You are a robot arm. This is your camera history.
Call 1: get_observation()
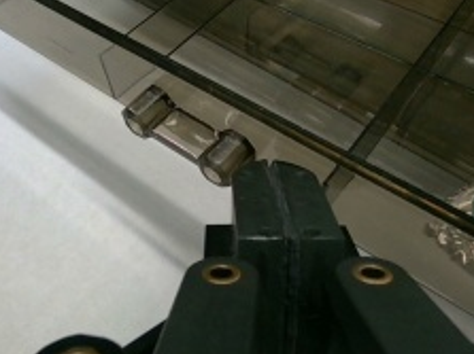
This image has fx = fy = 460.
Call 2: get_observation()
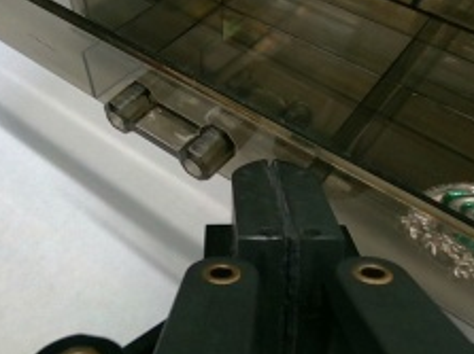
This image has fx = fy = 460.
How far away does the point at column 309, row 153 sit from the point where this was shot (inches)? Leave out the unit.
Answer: 3.5
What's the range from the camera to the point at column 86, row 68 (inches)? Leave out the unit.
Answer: 5.0
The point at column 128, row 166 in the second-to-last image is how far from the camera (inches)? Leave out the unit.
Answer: 6.4
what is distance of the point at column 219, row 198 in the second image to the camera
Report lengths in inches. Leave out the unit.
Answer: 6.5
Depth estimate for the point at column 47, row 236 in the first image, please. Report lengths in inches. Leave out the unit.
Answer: 5.8
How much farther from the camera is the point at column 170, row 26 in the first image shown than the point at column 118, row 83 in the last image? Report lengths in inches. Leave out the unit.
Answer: 3.6
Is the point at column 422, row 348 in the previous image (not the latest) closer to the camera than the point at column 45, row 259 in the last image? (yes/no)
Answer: Yes
